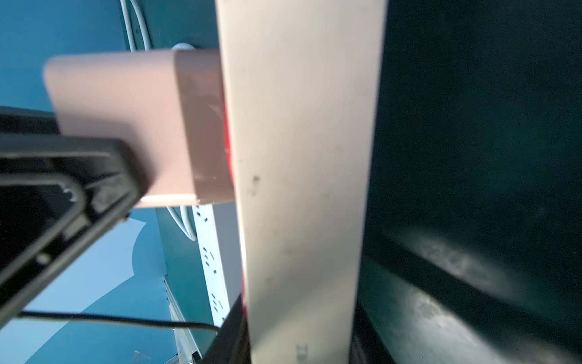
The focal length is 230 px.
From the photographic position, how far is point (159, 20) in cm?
23.4

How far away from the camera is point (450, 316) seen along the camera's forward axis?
0.278 ft

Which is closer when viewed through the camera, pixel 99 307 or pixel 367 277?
pixel 367 277

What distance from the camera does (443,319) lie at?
0.087 m

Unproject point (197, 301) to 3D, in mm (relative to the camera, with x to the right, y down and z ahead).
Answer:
(-155, 184, 384)

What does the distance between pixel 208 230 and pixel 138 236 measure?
469 mm

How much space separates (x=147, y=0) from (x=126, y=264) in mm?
523

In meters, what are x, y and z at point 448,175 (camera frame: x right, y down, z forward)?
(0.051, -0.002, 0.074)

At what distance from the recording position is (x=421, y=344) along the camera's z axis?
9.5 cm

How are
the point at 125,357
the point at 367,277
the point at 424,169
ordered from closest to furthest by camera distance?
the point at 424,169, the point at 367,277, the point at 125,357

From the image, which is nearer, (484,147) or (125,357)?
(484,147)

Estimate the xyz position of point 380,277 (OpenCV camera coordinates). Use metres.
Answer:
(0.040, 0.039, 0.103)

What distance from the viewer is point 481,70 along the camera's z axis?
0.061 m

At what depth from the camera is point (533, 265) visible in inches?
2.54

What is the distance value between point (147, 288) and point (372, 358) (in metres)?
0.687

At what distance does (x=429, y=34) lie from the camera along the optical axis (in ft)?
0.223

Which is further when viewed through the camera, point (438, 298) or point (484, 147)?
point (438, 298)

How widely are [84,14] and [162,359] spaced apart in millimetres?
852

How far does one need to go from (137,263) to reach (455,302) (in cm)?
65.4

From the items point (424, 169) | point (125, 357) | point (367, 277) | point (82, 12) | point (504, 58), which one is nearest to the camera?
point (504, 58)

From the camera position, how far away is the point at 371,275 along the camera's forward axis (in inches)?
4.18

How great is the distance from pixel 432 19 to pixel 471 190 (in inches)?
1.98

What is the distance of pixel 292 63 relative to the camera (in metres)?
0.042
